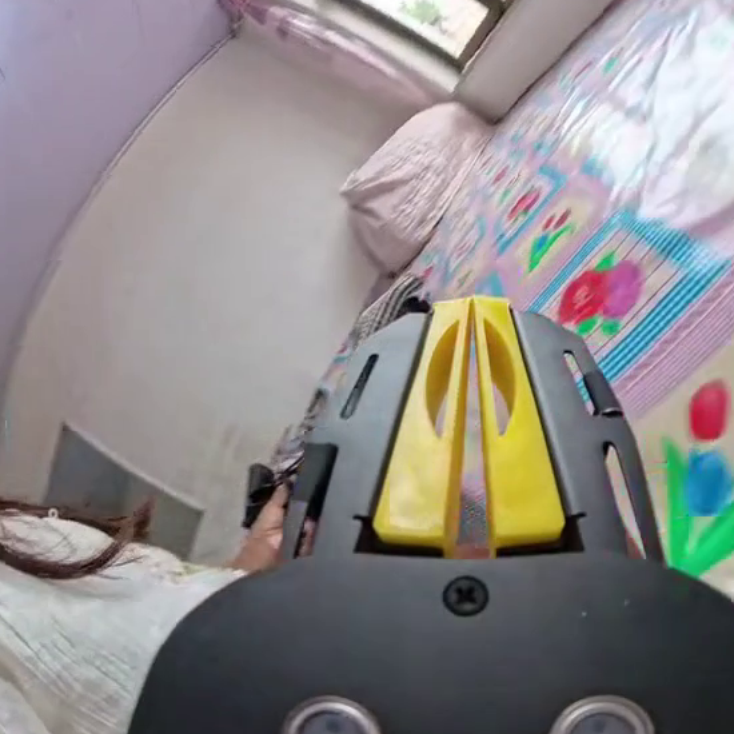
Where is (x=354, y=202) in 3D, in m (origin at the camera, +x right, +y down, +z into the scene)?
(-0.105, -0.933, 2.047)

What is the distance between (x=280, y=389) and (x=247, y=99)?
6.249 feet

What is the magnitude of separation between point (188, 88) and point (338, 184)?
130.1 centimetres

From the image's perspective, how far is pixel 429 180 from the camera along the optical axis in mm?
1925

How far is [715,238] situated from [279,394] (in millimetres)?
2347

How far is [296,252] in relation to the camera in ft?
7.544

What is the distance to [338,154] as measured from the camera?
87.89 inches

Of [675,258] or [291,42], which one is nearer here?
[675,258]

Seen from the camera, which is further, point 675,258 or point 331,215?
point 331,215

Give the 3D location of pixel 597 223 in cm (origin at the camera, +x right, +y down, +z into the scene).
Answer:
(39.9, -25.2, 54.1)

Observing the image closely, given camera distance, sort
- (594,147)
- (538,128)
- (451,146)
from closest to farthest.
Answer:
(594,147) < (538,128) < (451,146)

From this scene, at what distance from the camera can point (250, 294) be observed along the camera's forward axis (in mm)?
2291

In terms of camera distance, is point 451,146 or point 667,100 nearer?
point 667,100

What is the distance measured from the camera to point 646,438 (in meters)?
0.309

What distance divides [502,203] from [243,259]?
66.19 inches

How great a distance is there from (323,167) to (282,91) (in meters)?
0.646

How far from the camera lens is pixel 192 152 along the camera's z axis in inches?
82.88

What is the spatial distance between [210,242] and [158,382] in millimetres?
905

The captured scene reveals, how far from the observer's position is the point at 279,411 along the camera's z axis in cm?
242.2

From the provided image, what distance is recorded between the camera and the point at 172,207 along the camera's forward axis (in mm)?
2131

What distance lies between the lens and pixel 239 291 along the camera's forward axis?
2.274 m

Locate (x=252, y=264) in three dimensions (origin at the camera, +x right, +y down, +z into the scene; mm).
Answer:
(-725, -602, 2267)

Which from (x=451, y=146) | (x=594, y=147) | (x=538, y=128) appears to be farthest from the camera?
(x=451, y=146)
